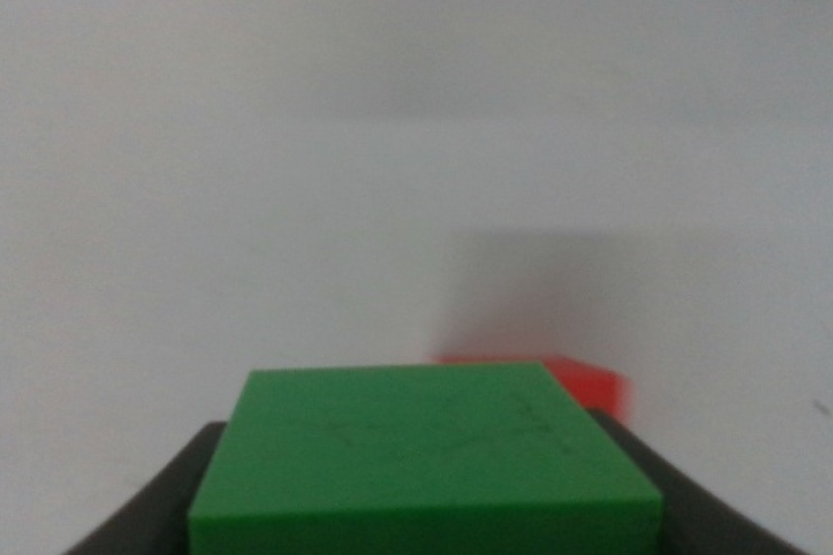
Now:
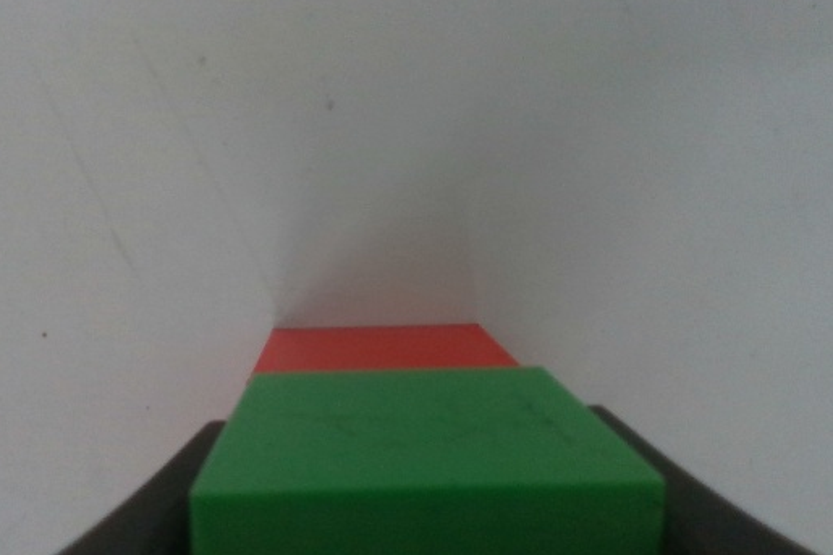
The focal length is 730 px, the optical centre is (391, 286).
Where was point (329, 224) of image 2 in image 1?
[460, 282]
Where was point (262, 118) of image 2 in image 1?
[421, 213]
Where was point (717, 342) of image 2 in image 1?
[717, 368]
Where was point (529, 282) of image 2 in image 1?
[592, 325]
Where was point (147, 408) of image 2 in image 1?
hidden
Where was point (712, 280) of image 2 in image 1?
[713, 327]
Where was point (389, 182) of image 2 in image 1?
[501, 256]
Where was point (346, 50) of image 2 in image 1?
[477, 172]
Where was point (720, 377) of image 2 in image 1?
[720, 393]
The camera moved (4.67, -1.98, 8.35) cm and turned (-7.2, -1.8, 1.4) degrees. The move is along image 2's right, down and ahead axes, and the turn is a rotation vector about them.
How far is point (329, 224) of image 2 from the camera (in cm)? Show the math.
In image 1: (460, 282)
Lens distortion: small
Corrected for the turn = (460, 282) rotated by (7.2, 1.8, -1.4) degrees = (483, 188)
Shift in x = 483 - 329 = 154 px
Pixels from centre = 483 - 391 = 92 px
Depth = (focal length * move right - pixels from centre * move ahead) / shift = (730 * 4.67 - 92 * 8.35) / 154 = (3409.1 - 768.2) / 154 = 2640.9 / 154 = 17.1 cm
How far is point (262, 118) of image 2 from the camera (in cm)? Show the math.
In image 1: (421, 213)
Lens distortion: small
Corrected for the turn = (421, 213) rotated by (7.2, 1.8, -1.4) degrees = (442, 117)
Shift in x = 442 - 262 = 180 px
Pixels from centre = 442 - 391 = 51 px
Depth = (focal length * move right - pixels from centre * move ahead) / shift = (730 * 4.67 - 51 * 8.35) / 180 = (3409.1 - 425.85) / 180 = 2983.25 / 180 = 16.6 cm
